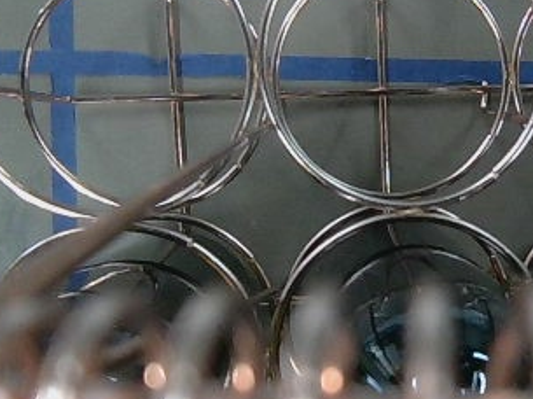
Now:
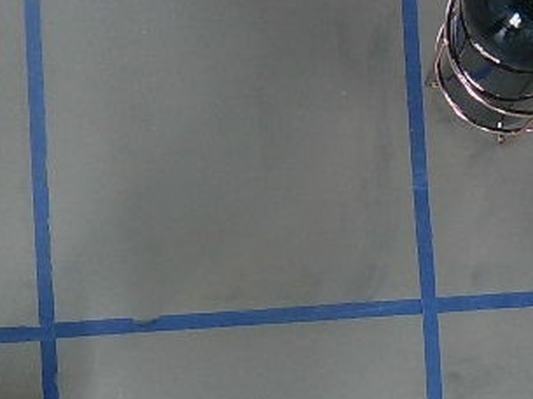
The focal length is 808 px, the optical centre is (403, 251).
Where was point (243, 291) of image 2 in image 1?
out of view
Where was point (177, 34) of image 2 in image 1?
out of view
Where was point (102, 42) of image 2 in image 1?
out of view
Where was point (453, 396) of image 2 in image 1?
out of view
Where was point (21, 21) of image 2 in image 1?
out of view
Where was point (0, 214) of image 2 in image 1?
out of view
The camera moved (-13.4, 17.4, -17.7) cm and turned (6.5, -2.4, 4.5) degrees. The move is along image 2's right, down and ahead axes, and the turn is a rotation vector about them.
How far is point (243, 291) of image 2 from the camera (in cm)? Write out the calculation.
Match in image 1: out of view, so can't triangulate
Depth by eye ≈ 51.9 cm
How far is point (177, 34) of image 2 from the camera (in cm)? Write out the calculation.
Match in image 1: out of view, so can't triangulate
Depth by eye ≈ 51.9 cm
